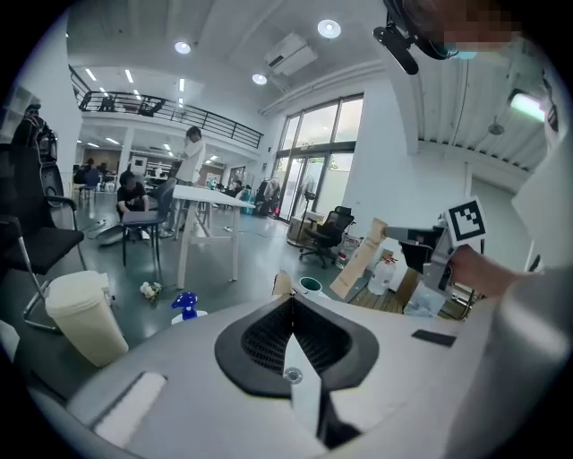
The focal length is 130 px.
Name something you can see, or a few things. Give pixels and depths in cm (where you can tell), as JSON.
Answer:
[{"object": "teal-rimmed cup", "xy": [308, 285]}, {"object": "blue spray bottle", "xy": [184, 306], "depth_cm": 18.7}, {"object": "cream bin", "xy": [84, 313]}]

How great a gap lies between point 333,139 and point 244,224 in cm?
342.4

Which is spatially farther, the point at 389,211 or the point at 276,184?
the point at 276,184

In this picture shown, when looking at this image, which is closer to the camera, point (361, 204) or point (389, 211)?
point (389, 211)

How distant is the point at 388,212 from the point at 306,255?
69.69 inches

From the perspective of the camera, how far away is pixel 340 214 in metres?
2.48

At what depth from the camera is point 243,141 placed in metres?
5.17

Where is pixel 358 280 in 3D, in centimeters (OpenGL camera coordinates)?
(107.3, -80.8, -185.7)

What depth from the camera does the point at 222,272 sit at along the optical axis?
49.89 inches

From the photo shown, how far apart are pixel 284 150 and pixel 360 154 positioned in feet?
10.36

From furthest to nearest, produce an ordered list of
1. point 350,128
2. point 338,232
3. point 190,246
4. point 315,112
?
point 315,112 → point 350,128 → point 338,232 → point 190,246

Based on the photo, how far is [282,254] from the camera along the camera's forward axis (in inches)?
85.21

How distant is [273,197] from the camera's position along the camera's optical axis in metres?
4.65

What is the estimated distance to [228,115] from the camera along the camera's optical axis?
14.325 feet

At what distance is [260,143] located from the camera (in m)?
5.63

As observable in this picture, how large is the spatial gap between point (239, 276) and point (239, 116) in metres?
6.41

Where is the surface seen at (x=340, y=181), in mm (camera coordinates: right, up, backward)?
(1369, 1196, -3311)

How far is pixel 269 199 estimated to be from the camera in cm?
465.9
